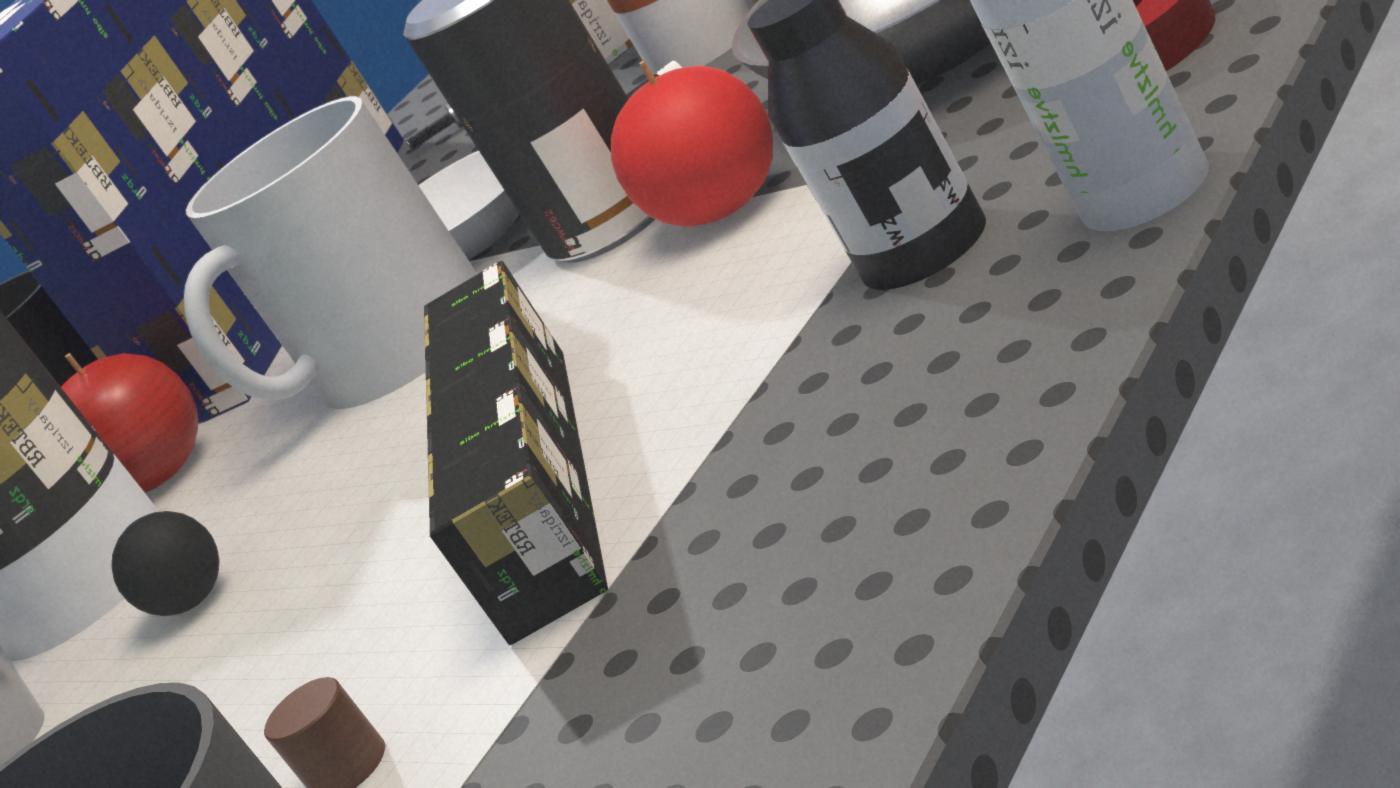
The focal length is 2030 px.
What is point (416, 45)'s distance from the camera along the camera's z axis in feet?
2.72

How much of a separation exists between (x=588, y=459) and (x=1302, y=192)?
139.4 cm

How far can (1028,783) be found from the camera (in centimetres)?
144.8

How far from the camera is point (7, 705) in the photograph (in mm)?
743

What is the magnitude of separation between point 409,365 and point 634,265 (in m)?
0.11

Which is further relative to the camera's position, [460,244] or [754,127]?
[460,244]

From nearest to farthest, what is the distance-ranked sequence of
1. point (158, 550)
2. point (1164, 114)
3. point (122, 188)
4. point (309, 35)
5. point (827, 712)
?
point (827, 712) → point (1164, 114) → point (158, 550) → point (122, 188) → point (309, 35)

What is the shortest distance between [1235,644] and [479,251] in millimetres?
749

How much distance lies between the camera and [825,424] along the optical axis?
0.64 metres

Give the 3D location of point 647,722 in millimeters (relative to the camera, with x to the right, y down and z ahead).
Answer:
(-14, 89, 548)

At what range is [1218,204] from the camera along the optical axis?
620mm

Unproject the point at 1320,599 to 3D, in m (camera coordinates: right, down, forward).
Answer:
(0.444, 0.147, 1.448)

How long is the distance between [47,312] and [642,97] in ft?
1.14

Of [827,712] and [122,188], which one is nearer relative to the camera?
[827,712]

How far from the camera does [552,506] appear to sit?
1.986 ft

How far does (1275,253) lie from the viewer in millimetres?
1869

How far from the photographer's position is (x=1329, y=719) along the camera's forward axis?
52.99 inches
